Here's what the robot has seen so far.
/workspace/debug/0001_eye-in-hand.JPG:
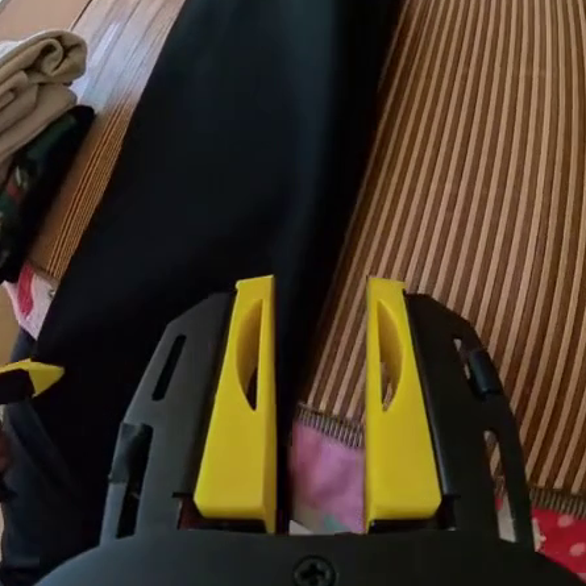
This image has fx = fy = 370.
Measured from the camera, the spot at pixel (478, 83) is 17.8 cm away.
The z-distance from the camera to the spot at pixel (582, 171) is 14.0 cm.
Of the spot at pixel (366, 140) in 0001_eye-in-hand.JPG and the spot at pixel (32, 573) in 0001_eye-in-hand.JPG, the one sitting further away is the spot at pixel (32, 573) in 0001_eye-in-hand.JPG.
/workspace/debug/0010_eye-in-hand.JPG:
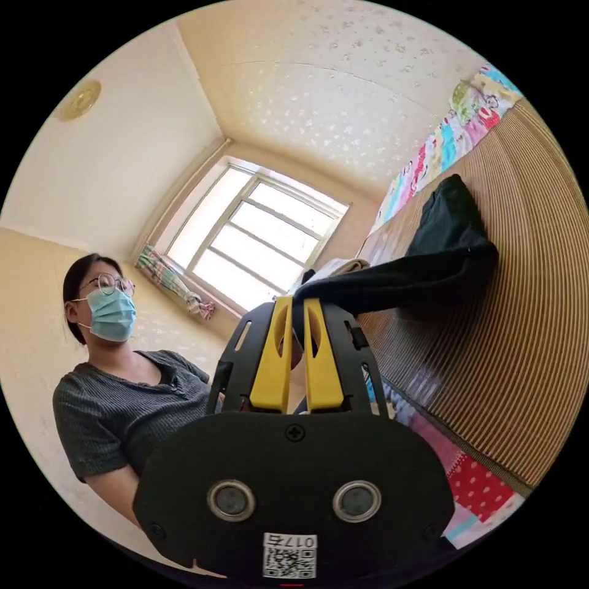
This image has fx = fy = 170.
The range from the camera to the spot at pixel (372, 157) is 119.2 cm.
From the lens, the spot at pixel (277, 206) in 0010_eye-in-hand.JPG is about 205.5 cm away.
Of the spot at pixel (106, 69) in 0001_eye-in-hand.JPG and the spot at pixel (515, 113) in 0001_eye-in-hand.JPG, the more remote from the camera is the spot at pixel (106, 69) in 0001_eye-in-hand.JPG.
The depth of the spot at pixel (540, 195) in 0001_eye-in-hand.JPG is 14.9 cm.
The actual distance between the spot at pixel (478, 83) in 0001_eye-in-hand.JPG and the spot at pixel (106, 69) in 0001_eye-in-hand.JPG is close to 61.9 cm.
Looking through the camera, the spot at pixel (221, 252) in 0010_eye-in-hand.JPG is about 207.5 cm away.
